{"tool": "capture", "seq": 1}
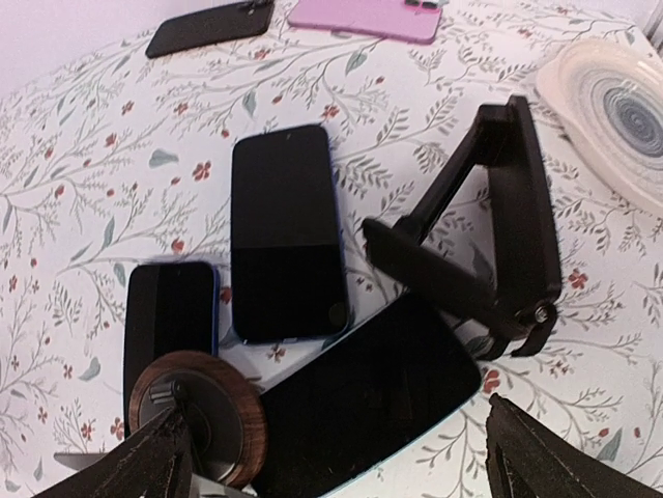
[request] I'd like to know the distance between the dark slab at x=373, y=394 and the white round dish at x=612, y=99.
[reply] ~307 mm
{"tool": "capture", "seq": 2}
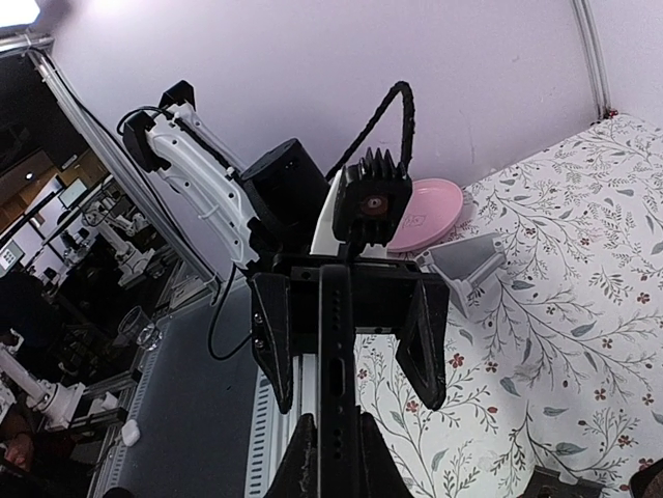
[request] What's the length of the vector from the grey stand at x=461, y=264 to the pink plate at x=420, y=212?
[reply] ~218 mm
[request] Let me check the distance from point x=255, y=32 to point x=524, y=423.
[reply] ~699 mm
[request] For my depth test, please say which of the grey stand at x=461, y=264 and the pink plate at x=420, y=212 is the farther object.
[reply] the pink plate
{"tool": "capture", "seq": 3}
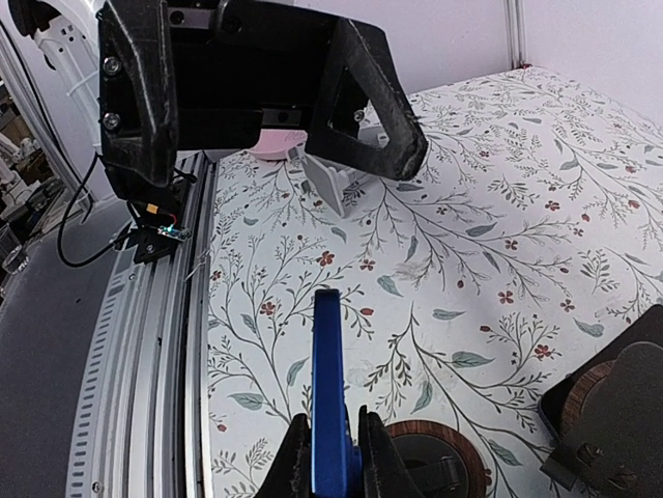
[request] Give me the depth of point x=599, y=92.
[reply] ~477 mm
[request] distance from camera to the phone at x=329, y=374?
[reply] ~84 mm
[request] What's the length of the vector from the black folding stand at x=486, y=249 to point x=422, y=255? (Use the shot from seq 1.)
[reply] ~85 mm
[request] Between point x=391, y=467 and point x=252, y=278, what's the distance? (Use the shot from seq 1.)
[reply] ~139 mm
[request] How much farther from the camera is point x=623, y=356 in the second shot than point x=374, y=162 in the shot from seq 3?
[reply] 158 mm
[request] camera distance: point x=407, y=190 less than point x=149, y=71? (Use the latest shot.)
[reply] nope
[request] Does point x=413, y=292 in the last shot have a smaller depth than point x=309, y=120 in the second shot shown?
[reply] yep
